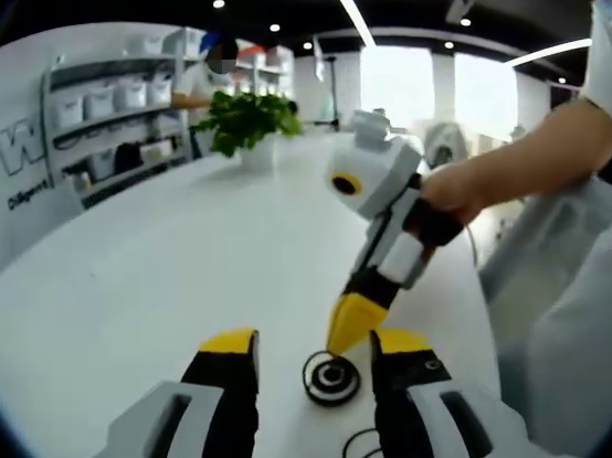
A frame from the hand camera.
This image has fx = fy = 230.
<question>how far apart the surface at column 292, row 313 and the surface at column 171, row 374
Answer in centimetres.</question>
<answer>14</answer>
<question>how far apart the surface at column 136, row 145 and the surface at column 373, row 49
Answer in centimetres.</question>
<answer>481</answer>
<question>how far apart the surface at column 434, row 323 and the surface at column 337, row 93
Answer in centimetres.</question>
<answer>527</answer>
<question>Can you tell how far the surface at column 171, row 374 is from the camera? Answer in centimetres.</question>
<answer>16</answer>
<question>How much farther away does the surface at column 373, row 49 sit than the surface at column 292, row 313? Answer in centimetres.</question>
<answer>354</answer>
